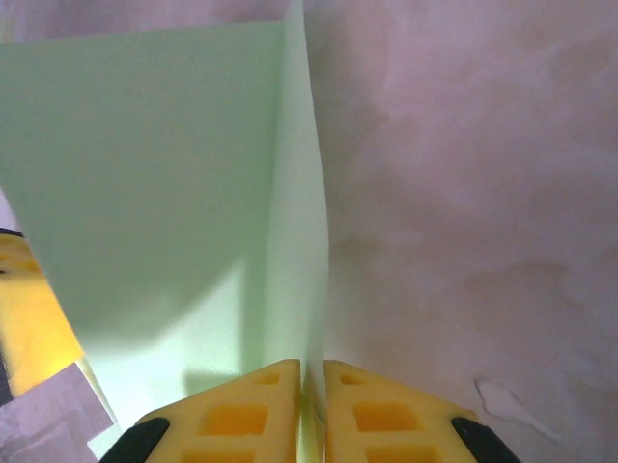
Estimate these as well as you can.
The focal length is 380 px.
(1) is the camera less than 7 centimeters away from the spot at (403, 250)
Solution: nope
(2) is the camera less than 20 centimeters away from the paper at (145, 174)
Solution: yep
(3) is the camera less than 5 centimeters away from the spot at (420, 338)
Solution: nope
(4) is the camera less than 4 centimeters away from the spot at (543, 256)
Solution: nope
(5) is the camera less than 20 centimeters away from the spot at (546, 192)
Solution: yep
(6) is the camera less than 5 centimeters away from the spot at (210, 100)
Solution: nope
